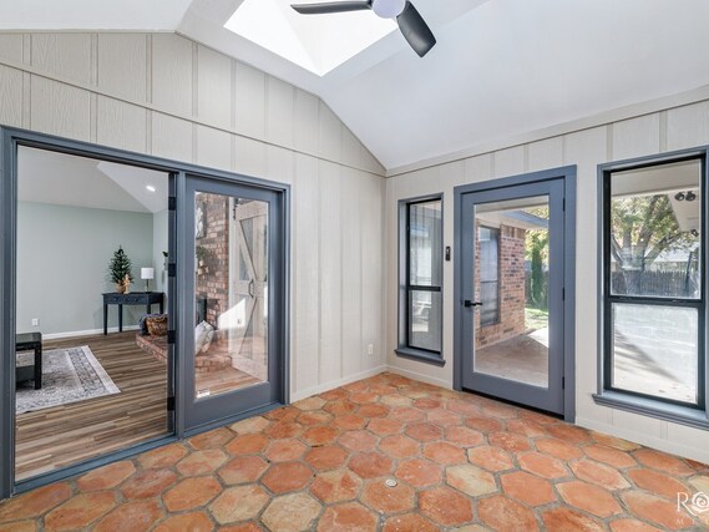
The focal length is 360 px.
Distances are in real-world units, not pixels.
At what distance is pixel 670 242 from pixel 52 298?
29.5 feet

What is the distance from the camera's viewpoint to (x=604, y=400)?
2.81m

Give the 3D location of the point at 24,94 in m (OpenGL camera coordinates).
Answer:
(-1.96, 1.02, -2.16)

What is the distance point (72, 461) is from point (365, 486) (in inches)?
79.8

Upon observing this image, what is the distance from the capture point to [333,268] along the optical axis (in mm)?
3873

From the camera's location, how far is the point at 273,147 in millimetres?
3372

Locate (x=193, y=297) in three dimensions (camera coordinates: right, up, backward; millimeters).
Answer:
(-1302, -252, -2924)

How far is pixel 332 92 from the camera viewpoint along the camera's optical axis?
3.59 metres

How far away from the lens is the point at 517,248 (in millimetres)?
3411

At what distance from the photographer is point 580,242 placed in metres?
2.97

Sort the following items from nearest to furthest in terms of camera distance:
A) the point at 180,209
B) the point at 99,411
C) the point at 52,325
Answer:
1. the point at 180,209
2. the point at 99,411
3. the point at 52,325

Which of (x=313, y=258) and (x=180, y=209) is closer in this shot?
(x=180, y=209)

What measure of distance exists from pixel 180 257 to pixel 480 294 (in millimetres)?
2820

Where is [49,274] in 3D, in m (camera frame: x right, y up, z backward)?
(-5.67, -0.16, -6.74)

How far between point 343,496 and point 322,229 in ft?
7.98

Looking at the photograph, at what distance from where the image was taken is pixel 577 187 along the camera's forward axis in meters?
2.98

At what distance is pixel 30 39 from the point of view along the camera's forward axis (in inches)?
85.7

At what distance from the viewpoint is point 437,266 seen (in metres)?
4.09

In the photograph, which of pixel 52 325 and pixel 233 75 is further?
pixel 52 325

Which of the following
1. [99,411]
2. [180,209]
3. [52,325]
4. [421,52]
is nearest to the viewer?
[421,52]

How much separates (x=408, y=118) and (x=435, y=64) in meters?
0.69

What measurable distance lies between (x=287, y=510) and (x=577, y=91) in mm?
3530
